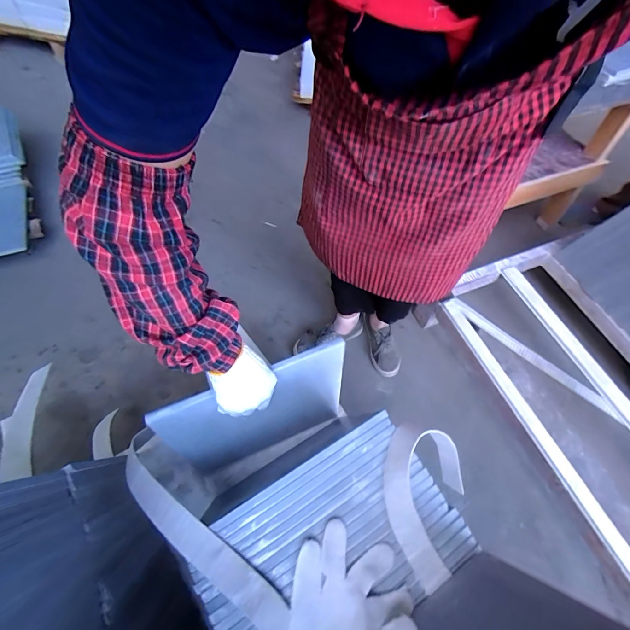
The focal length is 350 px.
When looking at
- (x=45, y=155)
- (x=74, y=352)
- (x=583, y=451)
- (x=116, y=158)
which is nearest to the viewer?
(x=116, y=158)

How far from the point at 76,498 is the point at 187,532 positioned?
151mm

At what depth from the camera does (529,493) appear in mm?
908

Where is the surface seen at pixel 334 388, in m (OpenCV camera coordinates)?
(0.037, 0.139, 0.662)

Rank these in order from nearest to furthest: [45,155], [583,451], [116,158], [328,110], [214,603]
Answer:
[116,158] → [214,603] → [328,110] → [583,451] → [45,155]

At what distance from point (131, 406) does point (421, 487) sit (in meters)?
0.841

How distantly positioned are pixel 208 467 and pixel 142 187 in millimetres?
630

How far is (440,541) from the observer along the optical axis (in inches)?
16.81

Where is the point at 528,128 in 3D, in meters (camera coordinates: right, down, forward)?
(0.265, -0.232, 0.433)

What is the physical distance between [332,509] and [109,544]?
29.8 cm

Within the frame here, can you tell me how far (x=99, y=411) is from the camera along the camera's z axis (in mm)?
964

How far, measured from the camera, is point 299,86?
1.587 meters

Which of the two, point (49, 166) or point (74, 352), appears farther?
point (49, 166)

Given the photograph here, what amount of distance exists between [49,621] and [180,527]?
0.140 metres

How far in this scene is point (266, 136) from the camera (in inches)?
60.37

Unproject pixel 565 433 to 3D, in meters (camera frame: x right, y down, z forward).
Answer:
(0.723, 0.342, 1.007)

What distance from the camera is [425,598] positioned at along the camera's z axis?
0.393 metres

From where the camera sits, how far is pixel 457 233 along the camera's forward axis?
588 mm

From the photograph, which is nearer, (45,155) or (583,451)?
(583,451)

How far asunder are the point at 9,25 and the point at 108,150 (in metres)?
2.049

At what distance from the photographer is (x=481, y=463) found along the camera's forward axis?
948mm

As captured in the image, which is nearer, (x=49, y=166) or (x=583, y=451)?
(x=583, y=451)

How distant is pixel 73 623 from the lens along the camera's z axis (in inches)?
13.46
